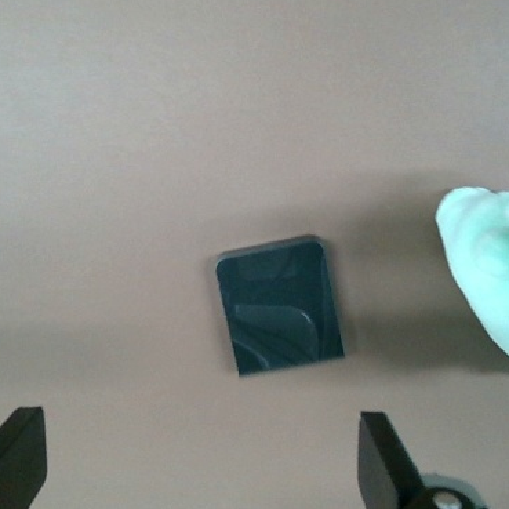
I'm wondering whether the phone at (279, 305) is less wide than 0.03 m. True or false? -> False.
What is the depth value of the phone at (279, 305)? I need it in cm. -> 35.4 cm.
